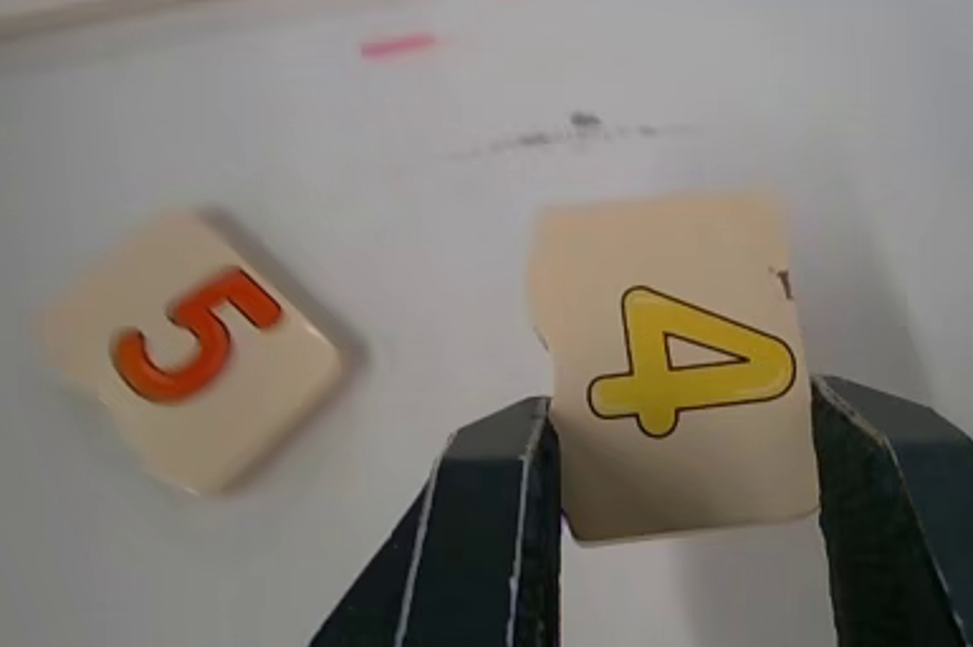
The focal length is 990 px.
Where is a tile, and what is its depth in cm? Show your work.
Location: (665, 314)
Edge pixels: (653, 202), (691, 528)
Size in pixels = sqrt((691 - 653)**2 + (528 - 202)**2) = 328 px
Physical size ~ 3.5 cm
Distance = focal length * physical size / size in pixels = 990 * 3.5 / 328 = 10.6 cm
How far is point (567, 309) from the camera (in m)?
0.102
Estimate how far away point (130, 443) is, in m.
0.130
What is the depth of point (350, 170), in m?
0.145
